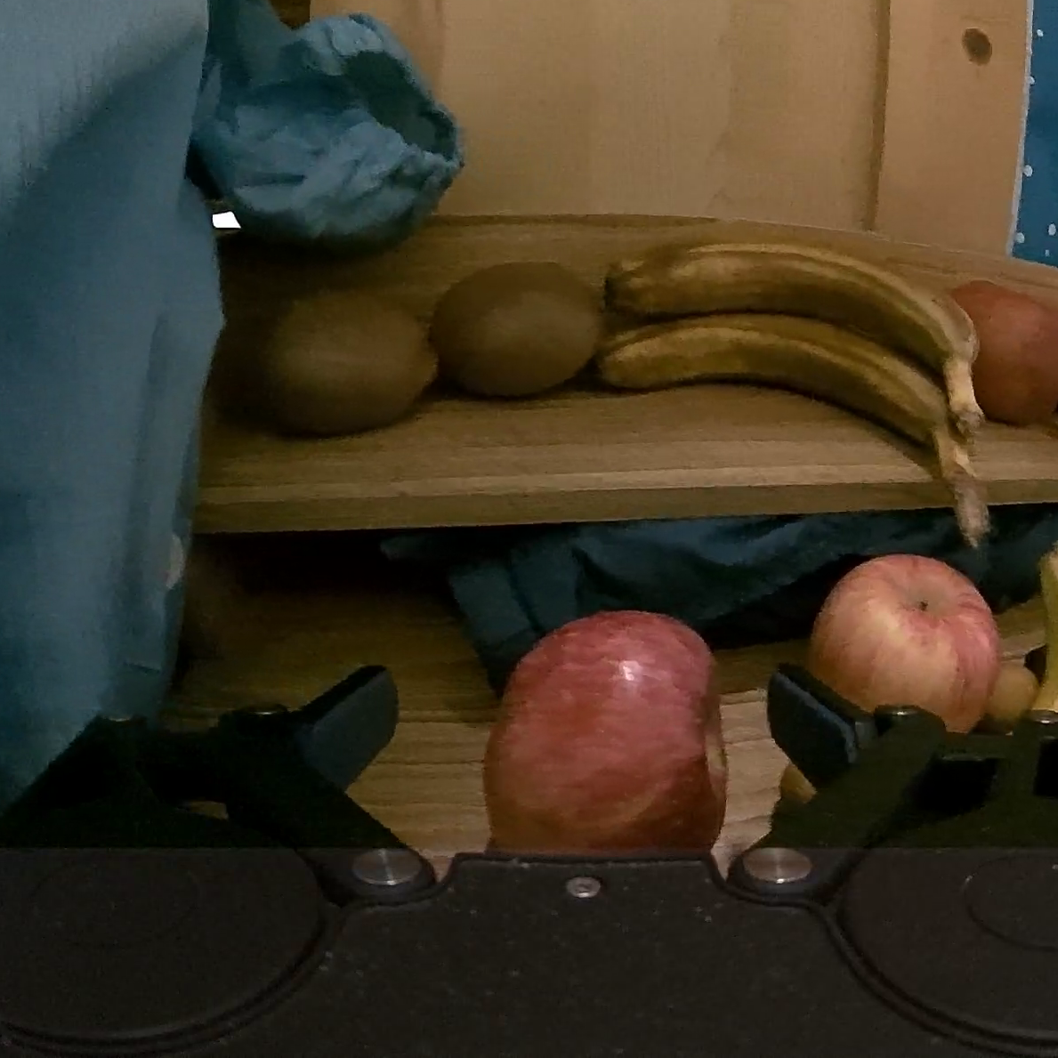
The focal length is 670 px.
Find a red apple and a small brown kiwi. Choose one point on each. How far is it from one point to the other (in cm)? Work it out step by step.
Red apple: pixel (602, 747), depth ≈ 12.5 cm
Small brown kiwi: pixel (513, 328), depth ≈ 22.5 cm
Difference in the image plane ≈ 11.3 cm
Depth difference = 22.5 - 12.5 = 10.0 cm
Straight-line distance = √(difference in the image plane² + depth difference²) = √(11.3² + 10.0²) = 15.1 cm
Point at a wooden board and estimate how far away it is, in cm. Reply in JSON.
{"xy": [691, 449], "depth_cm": 21.9}
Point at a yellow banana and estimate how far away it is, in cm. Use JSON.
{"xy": [711, 277], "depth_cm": 23.3}
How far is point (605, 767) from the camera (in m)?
0.123
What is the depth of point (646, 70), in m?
0.240
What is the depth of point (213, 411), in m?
0.216
